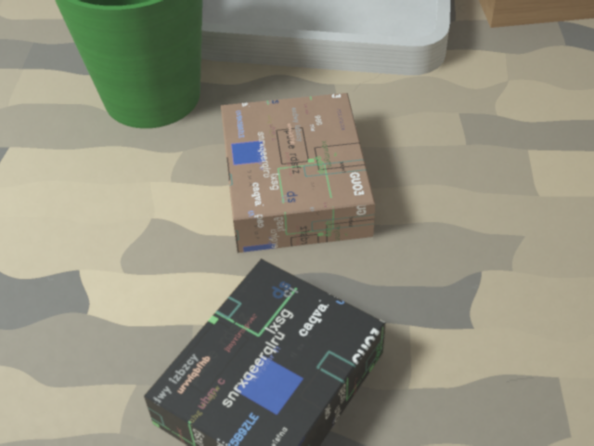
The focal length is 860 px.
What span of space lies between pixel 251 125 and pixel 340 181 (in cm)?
6.4

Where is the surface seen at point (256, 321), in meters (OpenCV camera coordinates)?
(-0.018, 0.045, 0.395)

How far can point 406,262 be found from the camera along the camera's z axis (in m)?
0.449

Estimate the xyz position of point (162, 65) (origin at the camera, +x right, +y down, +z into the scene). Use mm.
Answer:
(-74, -86, 478)

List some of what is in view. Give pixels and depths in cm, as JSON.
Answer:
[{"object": "box", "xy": [296, 173], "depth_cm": 45.3}]

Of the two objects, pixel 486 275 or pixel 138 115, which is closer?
pixel 486 275

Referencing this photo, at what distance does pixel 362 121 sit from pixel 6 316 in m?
0.228

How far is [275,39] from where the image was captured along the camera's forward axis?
0.537 m

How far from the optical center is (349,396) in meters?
0.392

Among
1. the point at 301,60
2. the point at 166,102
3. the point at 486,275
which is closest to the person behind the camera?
the point at 486,275

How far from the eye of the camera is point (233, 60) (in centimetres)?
55.5

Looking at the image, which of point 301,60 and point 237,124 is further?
point 301,60

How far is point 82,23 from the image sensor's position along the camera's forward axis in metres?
0.453

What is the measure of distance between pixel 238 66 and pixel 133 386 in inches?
9.13

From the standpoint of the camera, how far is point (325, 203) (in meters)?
0.439

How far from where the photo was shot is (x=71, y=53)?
1.854 feet

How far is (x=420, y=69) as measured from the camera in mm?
540

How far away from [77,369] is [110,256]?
6.7 centimetres
